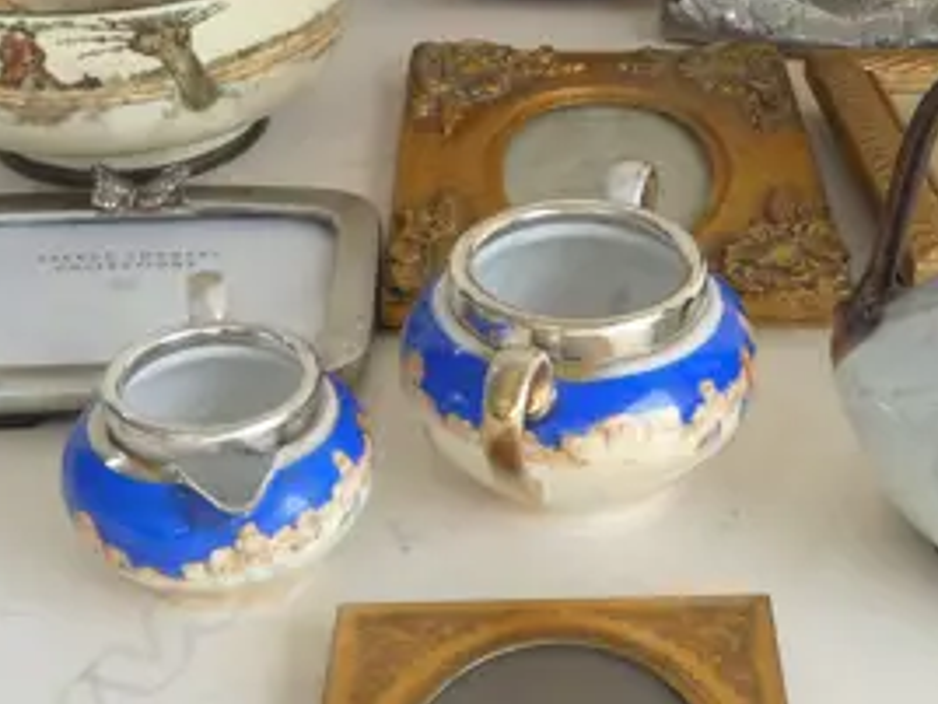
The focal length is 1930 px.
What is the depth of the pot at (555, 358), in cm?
61.2
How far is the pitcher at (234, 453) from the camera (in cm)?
57.5
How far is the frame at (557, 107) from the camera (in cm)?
77.2
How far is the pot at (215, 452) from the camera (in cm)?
57.5
